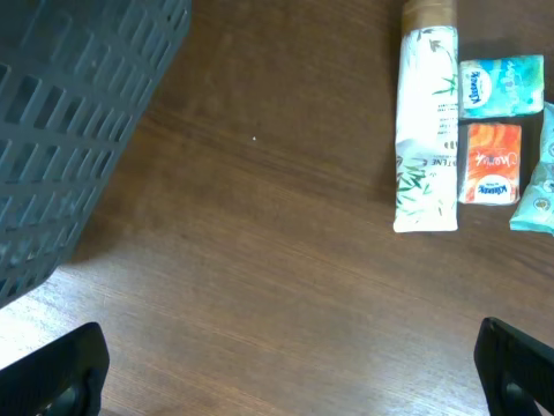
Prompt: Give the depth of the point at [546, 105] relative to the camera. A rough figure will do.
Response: Estimated at 13 inches.

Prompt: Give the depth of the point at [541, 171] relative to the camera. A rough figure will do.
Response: Estimated at 13 inches.

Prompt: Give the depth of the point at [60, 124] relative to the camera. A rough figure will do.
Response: Estimated at 10 inches.

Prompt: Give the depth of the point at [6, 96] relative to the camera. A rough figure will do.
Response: Estimated at 7 inches.

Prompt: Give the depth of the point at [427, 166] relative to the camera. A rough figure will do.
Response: Estimated at 13 inches.

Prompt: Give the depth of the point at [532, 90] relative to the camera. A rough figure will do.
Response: Estimated at 13 inches.

